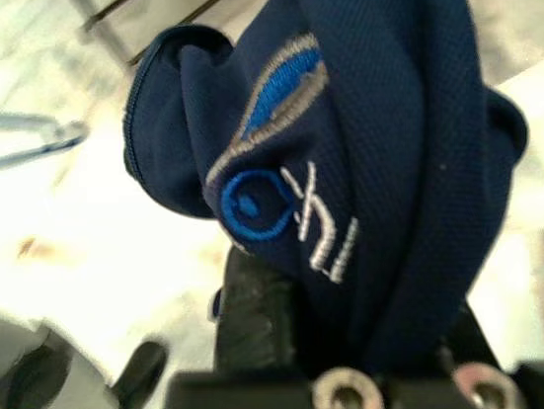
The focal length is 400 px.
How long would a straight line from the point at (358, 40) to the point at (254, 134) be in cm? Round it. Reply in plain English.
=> Close to 2 centimeters.
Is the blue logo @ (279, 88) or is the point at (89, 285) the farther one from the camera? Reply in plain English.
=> The point at (89, 285) is deeper.
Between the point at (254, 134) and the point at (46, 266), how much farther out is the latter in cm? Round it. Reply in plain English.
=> The point at (46, 266) is 88 centimeters farther back.
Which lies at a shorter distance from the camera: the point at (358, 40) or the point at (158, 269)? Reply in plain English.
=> The point at (358, 40).
